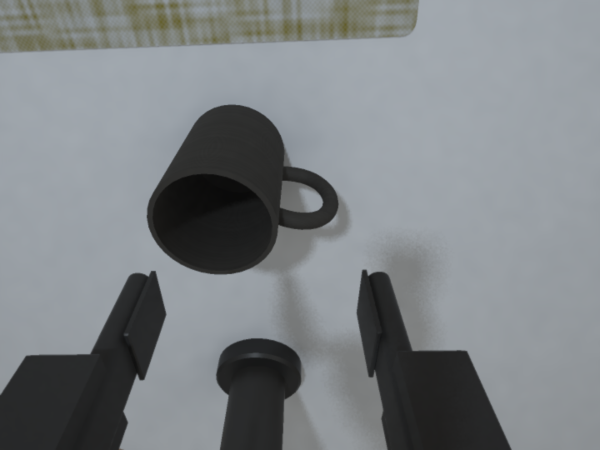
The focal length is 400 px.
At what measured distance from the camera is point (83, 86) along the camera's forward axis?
262 millimetres

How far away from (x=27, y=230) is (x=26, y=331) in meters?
0.14

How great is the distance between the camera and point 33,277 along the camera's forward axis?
14.22 inches

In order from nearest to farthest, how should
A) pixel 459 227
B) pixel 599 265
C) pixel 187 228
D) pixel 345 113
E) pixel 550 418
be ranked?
pixel 187 228 < pixel 345 113 < pixel 459 227 < pixel 599 265 < pixel 550 418

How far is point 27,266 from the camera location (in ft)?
1.16

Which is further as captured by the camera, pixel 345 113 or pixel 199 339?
pixel 199 339

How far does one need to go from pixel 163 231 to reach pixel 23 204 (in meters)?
0.17

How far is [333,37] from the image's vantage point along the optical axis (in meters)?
0.24

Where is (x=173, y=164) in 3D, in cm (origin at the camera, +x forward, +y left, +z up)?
(21.1, 6.7, 3.2)

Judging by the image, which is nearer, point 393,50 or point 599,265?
point 393,50

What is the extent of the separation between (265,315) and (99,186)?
0.617 ft

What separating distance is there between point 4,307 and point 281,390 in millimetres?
280

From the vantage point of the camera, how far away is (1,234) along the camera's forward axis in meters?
0.33

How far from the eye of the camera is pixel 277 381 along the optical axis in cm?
39.8

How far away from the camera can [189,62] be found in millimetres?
253

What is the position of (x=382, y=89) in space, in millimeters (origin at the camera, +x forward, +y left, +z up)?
(262, -55, 89)

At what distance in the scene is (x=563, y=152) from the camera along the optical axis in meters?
0.29
